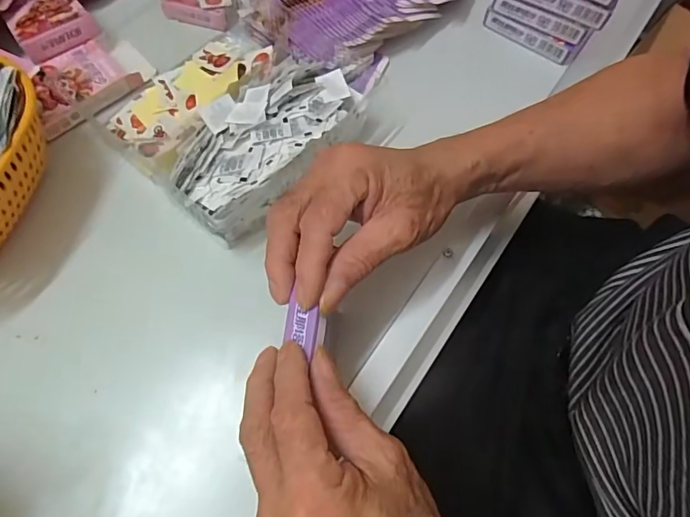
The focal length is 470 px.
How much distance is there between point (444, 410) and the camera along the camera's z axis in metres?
0.422

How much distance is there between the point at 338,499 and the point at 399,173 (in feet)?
0.550

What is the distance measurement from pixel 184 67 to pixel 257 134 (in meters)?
0.146

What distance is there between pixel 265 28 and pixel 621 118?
1.058 ft

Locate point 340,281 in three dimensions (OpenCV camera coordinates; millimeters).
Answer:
(-2, 13, 262)

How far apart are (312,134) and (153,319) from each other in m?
0.189

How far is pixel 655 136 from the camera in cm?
32.9

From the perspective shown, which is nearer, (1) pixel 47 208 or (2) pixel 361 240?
(2) pixel 361 240

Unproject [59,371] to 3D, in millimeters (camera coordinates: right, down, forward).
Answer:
(-210, 83, 343)

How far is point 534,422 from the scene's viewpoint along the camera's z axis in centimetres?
40.0

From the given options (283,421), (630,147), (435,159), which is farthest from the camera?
(630,147)

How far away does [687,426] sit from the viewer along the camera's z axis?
0.256 meters

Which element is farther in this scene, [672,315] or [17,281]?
[17,281]

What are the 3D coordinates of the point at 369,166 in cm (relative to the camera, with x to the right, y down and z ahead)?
(1.4, -5.1, 25.8)

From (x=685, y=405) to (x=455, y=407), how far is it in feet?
0.632

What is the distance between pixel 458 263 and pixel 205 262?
0.672 feet

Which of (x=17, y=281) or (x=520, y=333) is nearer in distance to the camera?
(x=17, y=281)

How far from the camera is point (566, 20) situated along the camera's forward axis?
1.418ft

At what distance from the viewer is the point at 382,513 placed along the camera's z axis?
0.201 m

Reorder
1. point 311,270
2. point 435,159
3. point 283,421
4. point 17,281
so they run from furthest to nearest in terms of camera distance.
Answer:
1. point 17,281
2. point 435,159
3. point 311,270
4. point 283,421

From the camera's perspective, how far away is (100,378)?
342mm

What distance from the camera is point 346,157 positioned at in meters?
0.260

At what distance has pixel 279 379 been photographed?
0.762ft
